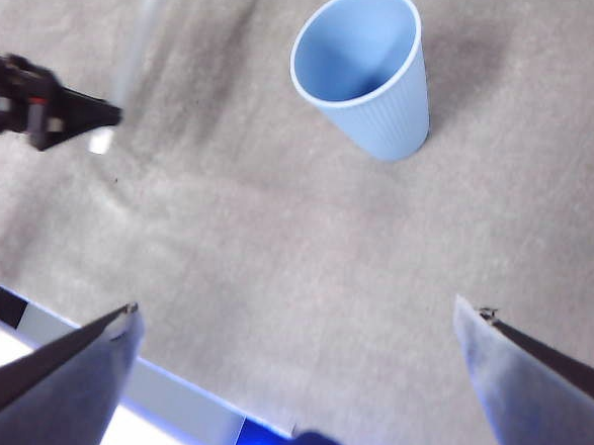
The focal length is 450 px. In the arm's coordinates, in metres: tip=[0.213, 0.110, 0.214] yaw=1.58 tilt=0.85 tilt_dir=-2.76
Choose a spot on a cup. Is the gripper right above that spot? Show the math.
Cup: at (364, 71)
Where the gripper would land: (419, 377)
Gap right in the image ≈ -0.012 m
Gap up in the image ≈ 0.222 m
Image right, in the arm's axes = (cos(yaw), sin(yaw)) = (cos(1.58), sin(1.58)) = (-0.009, 1.000)
Image up, in the arm's axes = (-sin(yaw), cos(yaw)) = (-1.000, -0.009)
Move = gap right × image right + gap up × image up = -0.012 × (-0.009, 1.000) + 0.222 × (-1.000, -0.009) = (-0.222, -0.014) m
Goal = tip + move = (0.213, 0.110) + (-0.222, -0.014) = (-0.009, 0.096) m
Distance to move = √((-0.222)² + (-0.014)²) = 0.222 m
Lined up (within 0.02 m)? 0.222 ≥ 0.02, so no
